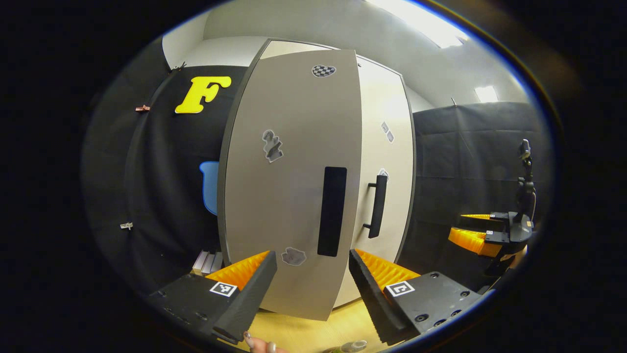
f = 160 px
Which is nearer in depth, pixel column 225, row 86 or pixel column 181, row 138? pixel column 181, row 138
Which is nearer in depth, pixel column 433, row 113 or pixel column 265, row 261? pixel column 265, row 261
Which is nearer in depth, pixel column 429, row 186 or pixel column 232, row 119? pixel column 232, row 119
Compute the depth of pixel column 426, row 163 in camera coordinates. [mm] about 1233 mm
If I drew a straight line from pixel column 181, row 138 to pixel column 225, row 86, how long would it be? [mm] about 466 mm
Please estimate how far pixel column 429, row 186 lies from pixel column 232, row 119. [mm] about 1563 mm
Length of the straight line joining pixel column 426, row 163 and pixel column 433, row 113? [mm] about 627 mm
